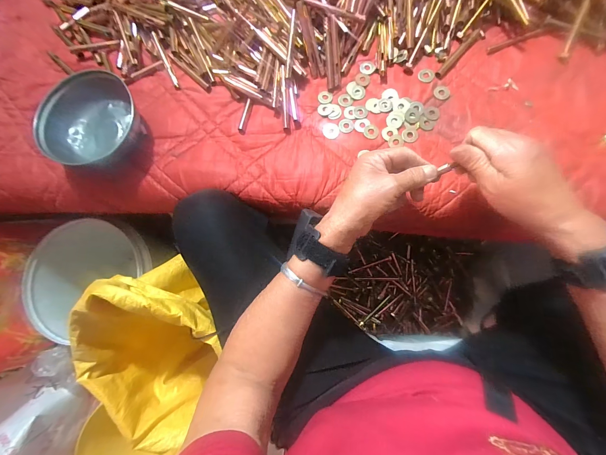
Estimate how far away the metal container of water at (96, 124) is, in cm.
39.8
